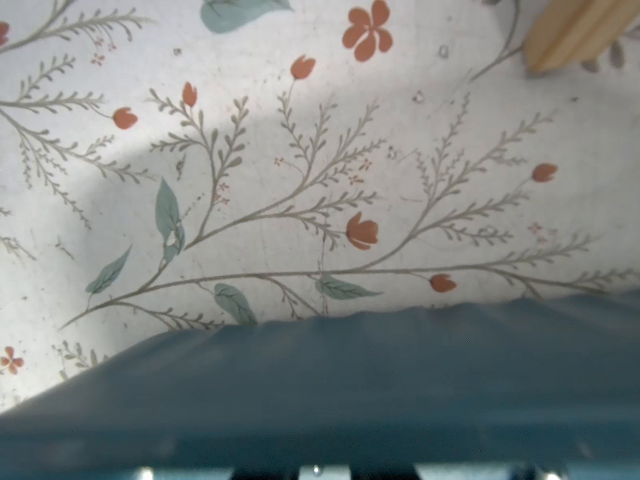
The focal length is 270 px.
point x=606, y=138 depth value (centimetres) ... 8.1
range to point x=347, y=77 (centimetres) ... 9.5
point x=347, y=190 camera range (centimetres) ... 9.9
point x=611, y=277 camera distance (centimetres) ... 8.5
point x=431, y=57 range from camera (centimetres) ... 8.9
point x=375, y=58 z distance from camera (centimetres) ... 9.2
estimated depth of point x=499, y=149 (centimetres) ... 8.8
